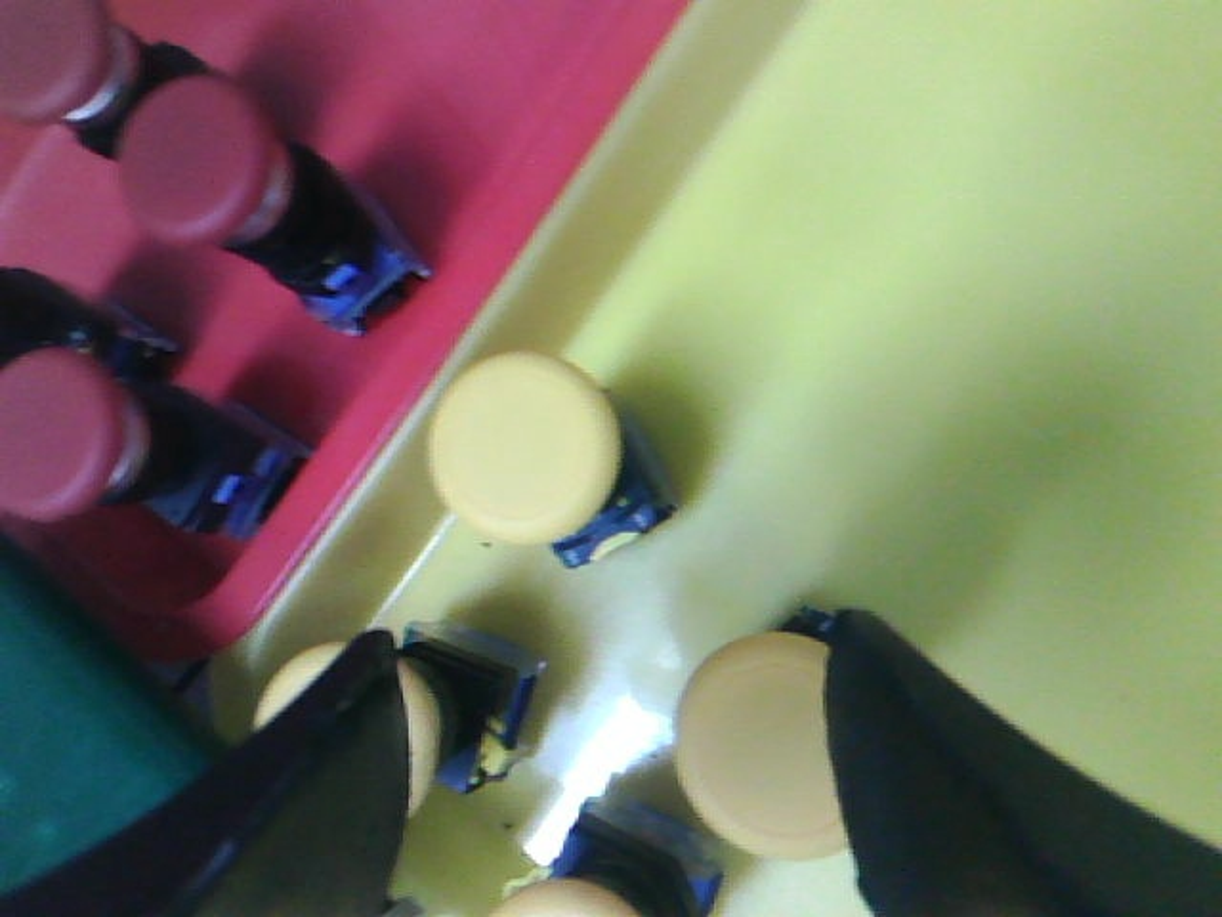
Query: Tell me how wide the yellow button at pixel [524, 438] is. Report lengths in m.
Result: 0.039 meters wide.
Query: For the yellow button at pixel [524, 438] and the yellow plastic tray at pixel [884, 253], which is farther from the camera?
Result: It's the yellow plastic tray.
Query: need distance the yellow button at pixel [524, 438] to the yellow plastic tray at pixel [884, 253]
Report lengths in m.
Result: approx 0.120 meters
